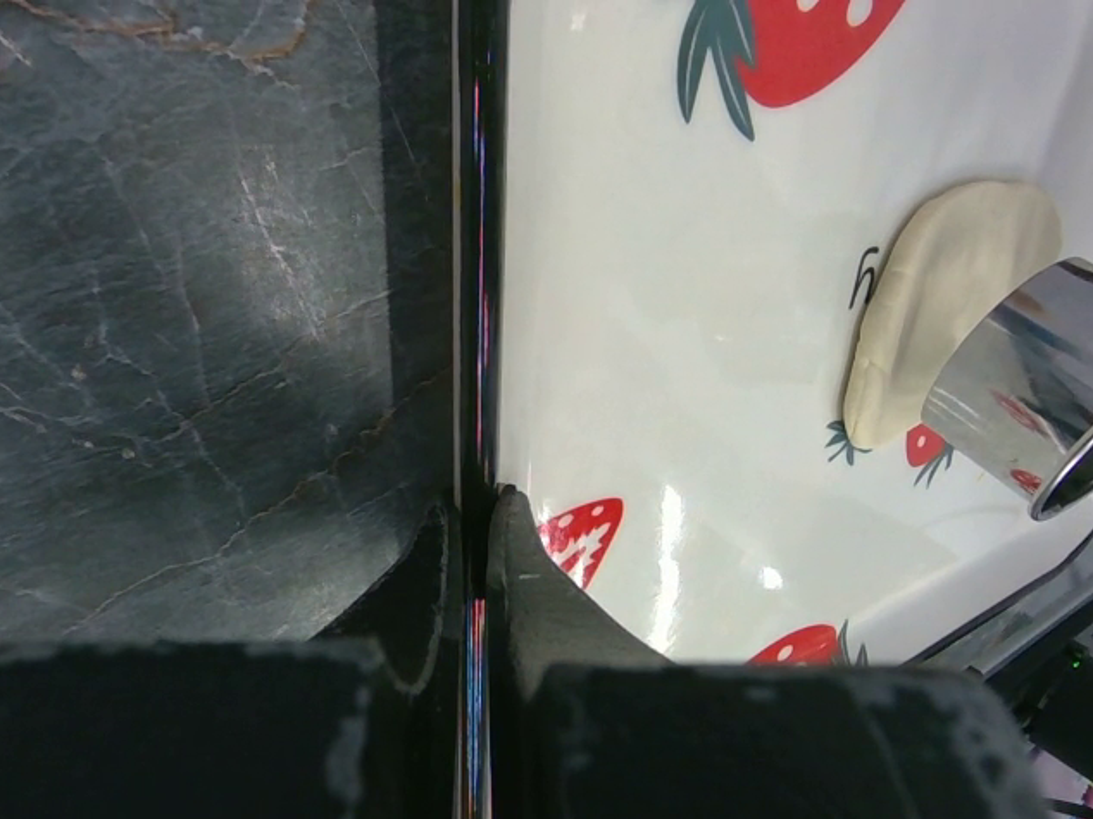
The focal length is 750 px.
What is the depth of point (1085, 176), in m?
0.236
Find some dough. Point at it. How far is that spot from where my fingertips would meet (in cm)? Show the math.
Where the fingertips would meet: at (477, 509), depth ≈ 14.9 cm
Dough: at (980, 237), depth ≈ 20.8 cm
Forward = object depth - fingertip depth = 20.8 - 14.9 = 5.9 cm
Right of the fingertips ≈ 14.0 cm
Down from the fingertips ≈ -6.9 cm
Straight-line distance = sqrt(forward^2 + right^2 + down^2) = sqrt(5.9^2 + 14.0^2 + (-6.9)^2) = 16.7 cm
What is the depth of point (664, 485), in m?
0.184
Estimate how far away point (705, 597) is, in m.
0.215
